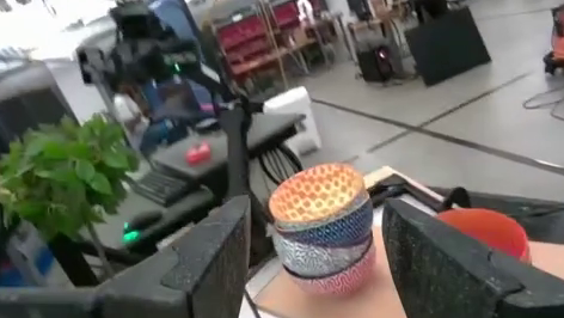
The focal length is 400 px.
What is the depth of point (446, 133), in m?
3.094
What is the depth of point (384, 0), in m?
4.494
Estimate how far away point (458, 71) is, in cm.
404.5
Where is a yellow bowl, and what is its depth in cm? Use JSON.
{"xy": [313, 197], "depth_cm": 50.9}
